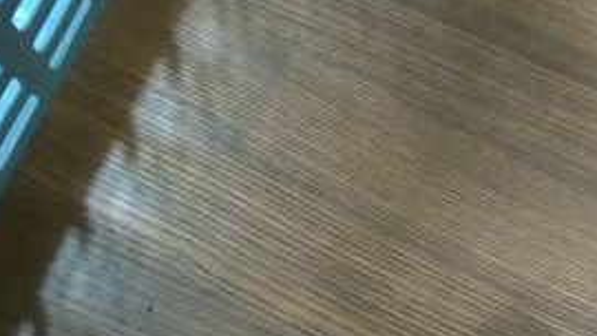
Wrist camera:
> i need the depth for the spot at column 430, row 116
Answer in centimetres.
It's about 28.9 centimetres away.
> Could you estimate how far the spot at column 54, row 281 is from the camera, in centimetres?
About 27.8 centimetres.
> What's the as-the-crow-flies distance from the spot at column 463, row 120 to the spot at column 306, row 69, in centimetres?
Close to 6.7 centimetres.
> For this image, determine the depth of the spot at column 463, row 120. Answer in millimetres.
Roughly 289 millimetres.
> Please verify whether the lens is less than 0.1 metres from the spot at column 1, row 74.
no
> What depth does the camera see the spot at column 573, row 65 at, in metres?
I'd estimate 0.293 metres.
